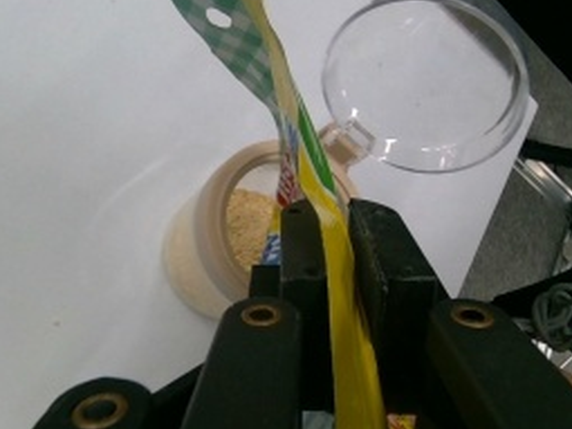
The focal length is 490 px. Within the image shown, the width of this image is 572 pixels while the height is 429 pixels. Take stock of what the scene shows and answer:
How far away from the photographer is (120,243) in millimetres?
275

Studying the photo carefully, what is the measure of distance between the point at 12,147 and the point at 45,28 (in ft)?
0.245

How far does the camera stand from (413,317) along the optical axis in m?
0.079

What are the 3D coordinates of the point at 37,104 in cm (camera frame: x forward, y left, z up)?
(27.3, 13.9, 6.1)

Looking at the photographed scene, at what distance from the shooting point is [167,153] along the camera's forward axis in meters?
0.298

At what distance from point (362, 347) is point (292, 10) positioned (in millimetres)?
325

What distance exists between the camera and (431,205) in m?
0.373

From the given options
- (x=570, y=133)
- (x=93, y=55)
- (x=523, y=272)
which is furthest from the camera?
(x=570, y=133)

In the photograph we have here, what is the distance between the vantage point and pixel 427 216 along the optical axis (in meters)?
0.369

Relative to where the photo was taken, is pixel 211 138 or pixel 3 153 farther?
pixel 211 138

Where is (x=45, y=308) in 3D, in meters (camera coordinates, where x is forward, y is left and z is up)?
(0.253, 0.126, -0.050)

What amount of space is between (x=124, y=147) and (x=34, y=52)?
0.071 m

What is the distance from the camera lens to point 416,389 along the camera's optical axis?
8.2 cm

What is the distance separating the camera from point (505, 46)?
0.542 ft

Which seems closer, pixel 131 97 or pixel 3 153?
pixel 3 153

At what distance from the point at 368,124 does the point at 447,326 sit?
158mm

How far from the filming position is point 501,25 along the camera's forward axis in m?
0.161

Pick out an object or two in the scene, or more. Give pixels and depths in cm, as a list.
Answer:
- jar (227, 234): 20.6 cm
